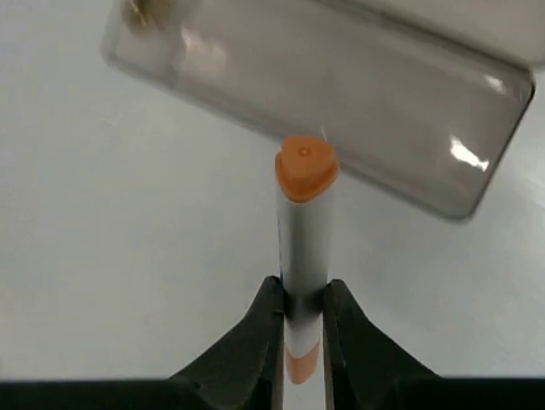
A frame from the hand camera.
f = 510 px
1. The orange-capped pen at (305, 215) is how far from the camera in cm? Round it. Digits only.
11
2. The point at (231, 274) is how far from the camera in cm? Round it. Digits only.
36
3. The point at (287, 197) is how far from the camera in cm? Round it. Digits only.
11
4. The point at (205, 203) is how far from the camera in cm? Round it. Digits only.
36
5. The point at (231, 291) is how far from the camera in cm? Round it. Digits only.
37
